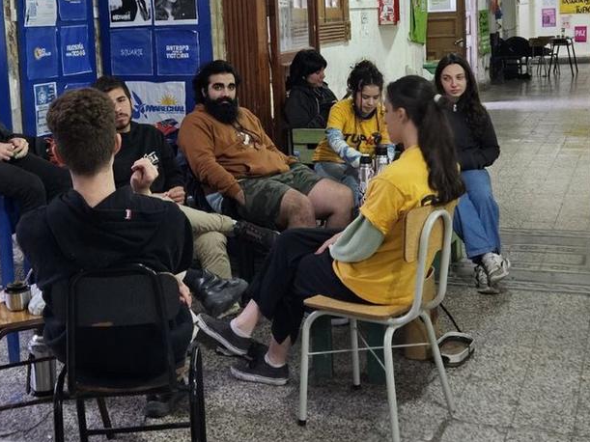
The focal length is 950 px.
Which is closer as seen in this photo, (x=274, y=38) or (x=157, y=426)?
(x=157, y=426)

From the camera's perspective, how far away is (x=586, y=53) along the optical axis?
23007mm

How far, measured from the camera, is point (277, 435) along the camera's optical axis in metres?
3.20

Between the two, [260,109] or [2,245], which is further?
[260,109]

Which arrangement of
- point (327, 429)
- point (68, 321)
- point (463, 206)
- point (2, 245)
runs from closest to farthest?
point (68, 321), point (327, 429), point (2, 245), point (463, 206)

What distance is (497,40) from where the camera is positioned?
1696 centimetres

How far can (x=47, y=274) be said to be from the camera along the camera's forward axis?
2628 mm

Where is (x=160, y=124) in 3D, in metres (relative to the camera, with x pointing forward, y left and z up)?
(5.19, 0.74, 0.53)

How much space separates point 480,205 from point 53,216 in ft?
9.03

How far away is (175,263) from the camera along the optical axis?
275 cm

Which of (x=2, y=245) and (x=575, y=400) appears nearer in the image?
(x=575, y=400)

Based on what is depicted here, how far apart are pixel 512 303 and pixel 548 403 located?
1.18 metres

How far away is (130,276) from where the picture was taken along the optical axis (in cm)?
246

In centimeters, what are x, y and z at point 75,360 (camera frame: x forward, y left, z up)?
(257, 59, -37)

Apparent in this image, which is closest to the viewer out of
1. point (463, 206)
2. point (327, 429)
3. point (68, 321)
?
point (68, 321)

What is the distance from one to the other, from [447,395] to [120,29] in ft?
9.75

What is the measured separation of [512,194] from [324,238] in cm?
372

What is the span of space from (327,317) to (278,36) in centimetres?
228

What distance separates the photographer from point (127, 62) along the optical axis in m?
5.28

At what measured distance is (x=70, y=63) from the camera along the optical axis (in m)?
5.13

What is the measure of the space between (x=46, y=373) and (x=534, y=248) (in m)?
3.06

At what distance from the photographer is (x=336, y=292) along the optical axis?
327 centimetres

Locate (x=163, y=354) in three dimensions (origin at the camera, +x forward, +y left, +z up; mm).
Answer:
(2579, 355, -360)
